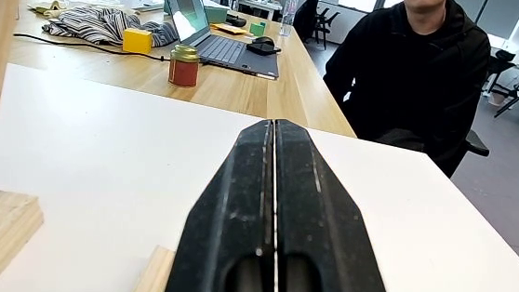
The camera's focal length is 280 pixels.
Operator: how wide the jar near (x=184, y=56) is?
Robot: Width-wise, the jar near (x=184, y=56) comes in at 4.9 centimetres.
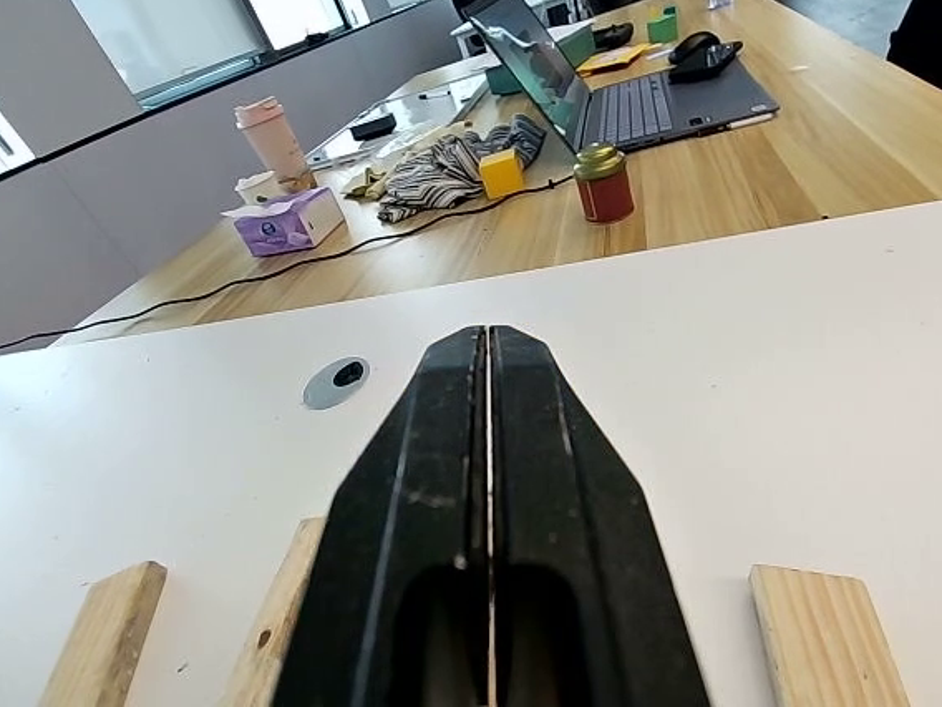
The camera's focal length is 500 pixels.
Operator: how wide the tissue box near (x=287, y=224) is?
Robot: Width-wise, the tissue box near (x=287, y=224) comes in at 7.7 centimetres.
